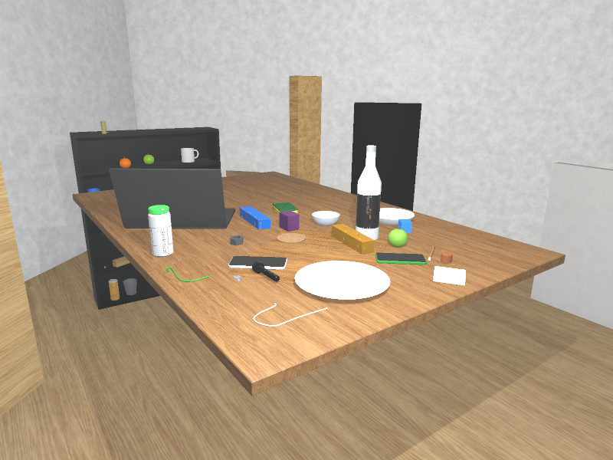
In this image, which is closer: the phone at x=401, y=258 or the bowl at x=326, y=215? phone
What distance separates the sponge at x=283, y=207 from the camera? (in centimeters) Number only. 176
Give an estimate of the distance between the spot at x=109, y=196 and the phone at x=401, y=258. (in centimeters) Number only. 138
